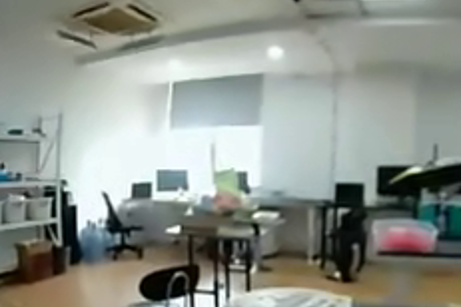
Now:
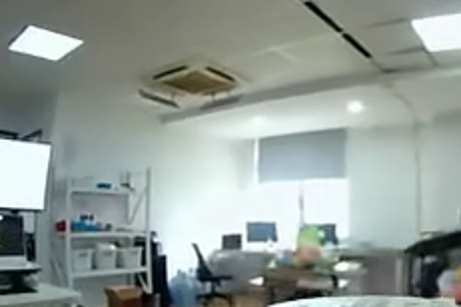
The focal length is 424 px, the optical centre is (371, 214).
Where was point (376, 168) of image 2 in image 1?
[291, 116]
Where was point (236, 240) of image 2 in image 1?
[146, 188]
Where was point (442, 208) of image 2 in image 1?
[358, 159]
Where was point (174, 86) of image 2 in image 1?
[93, 25]
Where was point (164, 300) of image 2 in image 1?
[74, 253]
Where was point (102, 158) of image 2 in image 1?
[15, 103]
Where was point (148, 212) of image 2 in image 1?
[58, 160]
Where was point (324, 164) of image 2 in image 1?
[238, 111]
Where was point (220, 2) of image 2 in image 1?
out of view
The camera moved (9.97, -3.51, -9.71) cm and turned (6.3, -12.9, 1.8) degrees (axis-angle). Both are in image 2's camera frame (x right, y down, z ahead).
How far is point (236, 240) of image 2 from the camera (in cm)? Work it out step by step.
Match in image 1: (146, 188)
Lens distortion: too large to triangulate
Depth ≈ 561.7 cm
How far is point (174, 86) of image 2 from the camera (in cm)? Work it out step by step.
Match in image 1: (93, 25)
Lens distortion: too large to triangulate
Depth ≈ 410.5 cm
